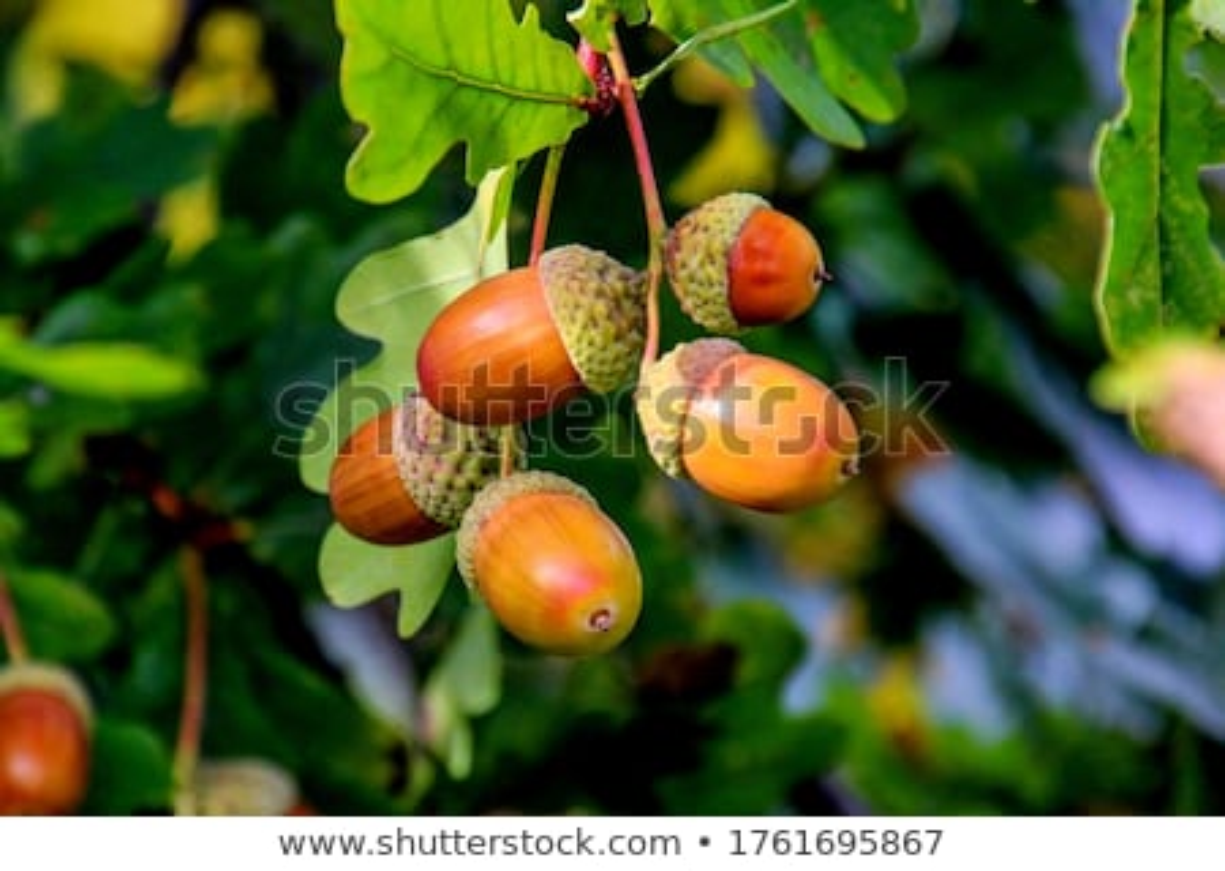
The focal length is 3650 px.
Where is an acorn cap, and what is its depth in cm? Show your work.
Pixel: (594, 314)
Endpoints: (570, 246), (622, 382)
Size in pixels = √((622 − 570)² + (382 − 246)²) = 146 px
Actual size ≈ 1.7 cm
Distance = focal length × actual size / size in pixels = 3650 × 1.7 / 146 = 42.5 cm
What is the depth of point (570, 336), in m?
0.429
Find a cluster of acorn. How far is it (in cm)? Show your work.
Pixel: (597, 352)
Endpoints: (363, 537), (820, 281)
Size in pixels = √((820 − 363)² + (537 − 281)²) = 524 px
Actual size ≈ 6.2 cm
Distance = focal length × actual size / size in pixels = 3650 × 6.2 / 524 = 43.2 cm
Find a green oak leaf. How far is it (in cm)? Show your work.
Pixel: (387, 379)
Endpoints: (355, 602), (496, 172)
Size in pixels = √((496 − 355)² + (602 − 172)²) = 453 px
Actual size ≈ 5.8 cm
Distance = focal length × actual size / size in pixels = 3650 × 5.8 / 453 = 46.7 cm
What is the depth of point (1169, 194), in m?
0.449
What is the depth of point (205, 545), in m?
0.635
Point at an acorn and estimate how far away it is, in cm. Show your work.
Pixel: (534, 338)
Endpoints: (420, 387), (643, 289)
Size in pixels = √((643 − 420)² + (387 − 289)²) = 244 px
Actual size ≈ 2.9 cm
Distance = focal length × actual size / size in pixels = 3650 × 2.9 / 244 = 43.4 cm
